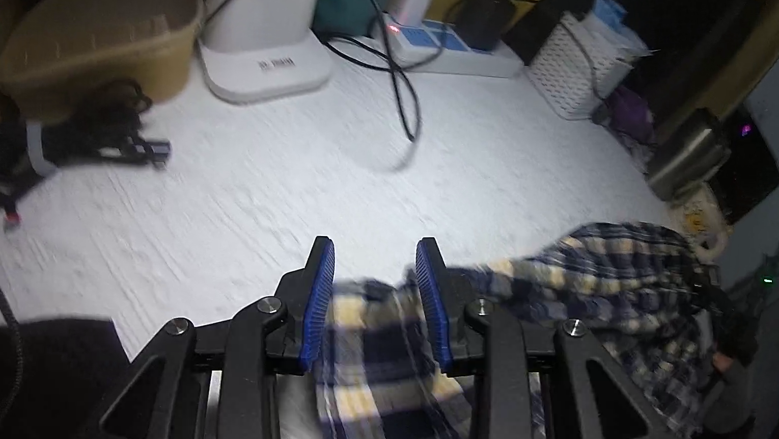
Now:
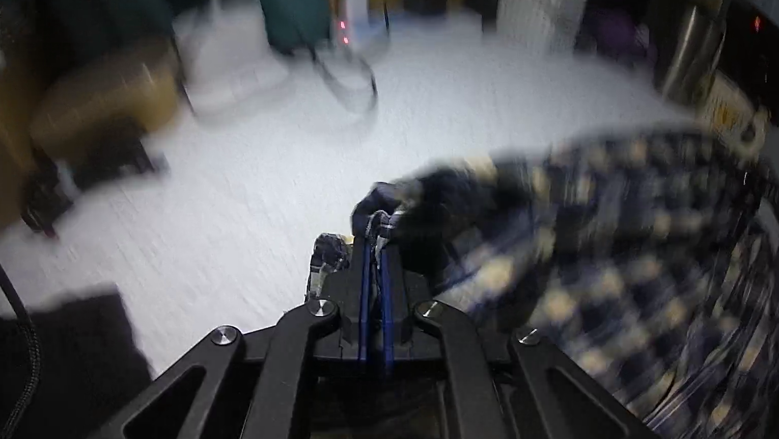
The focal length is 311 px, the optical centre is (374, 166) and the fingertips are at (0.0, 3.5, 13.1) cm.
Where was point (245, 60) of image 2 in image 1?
[282, 39]
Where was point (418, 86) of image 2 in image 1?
[457, 124]
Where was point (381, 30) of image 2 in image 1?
[434, 48]
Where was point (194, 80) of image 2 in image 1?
[216, 47]
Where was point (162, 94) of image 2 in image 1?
[176, 56]
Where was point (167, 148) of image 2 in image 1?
[172, 129]
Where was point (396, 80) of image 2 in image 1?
[437, 111]
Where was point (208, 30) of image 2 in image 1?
out of view
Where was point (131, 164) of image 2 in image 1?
[123, 141]
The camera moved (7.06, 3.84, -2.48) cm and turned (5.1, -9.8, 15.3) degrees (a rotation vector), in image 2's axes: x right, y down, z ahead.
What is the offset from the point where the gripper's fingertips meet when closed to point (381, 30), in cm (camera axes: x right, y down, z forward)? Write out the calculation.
In image 1: (434, 48)
Lens distortion: small
With the camera's turn undone = (434, 48) rotated by (-5.1, 9.8, -15.3) degrees = (457, 56)
Parallax in x = 457 - 381 = 76 px
Pixels from centre = 457 - 374 = 83 px
Depth = (focal length * move right - pixels from centre * move ahead) / parallax = (311 * 7.06 - 83 * (-2.48)) / 76 = (2195.66 - (-205.84)) / 76 = 2401.5 / 76 = 31.6 cm
Right of the camera: about 0.8 cm
Down from the camera: about -14.8 cm
Offset = (right, down, depth) - fingertips = (0.8, -14.8, 31.6) - (0.0, 3.5, 13.1) = (0.8, -18.3, 18.5) cm
Would the fingertips close on that exact spot? no
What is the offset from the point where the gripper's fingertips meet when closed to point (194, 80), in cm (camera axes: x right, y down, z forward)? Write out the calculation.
In image 1: (216, 47)
Lens distortion: too large to triangulate
Estimated depth: about 26.2 cm
Right of the camera: about -17.8 cm
Down from the camera: about -8.5 cm
Offset = (right, down, depth) - fingertips = (-17.8, -8.5, 26.2) - (0.0, 3.5, 13.1) = (-17.8, -12.0, 13.1) cm
Would the fingertips close on that exact spot? no
